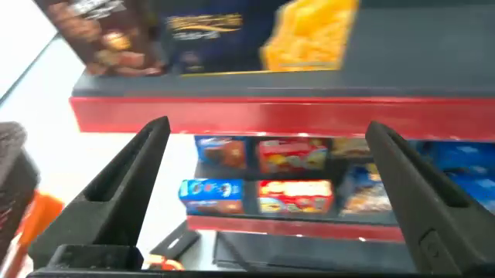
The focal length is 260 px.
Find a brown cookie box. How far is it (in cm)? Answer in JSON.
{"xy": [100, 26], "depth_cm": 20.2}
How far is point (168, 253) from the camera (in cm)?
95.9
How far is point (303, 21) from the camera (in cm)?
18.5
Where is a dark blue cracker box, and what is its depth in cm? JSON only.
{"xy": [209, 195], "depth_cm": 50.1}
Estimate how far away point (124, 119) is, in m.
0.246
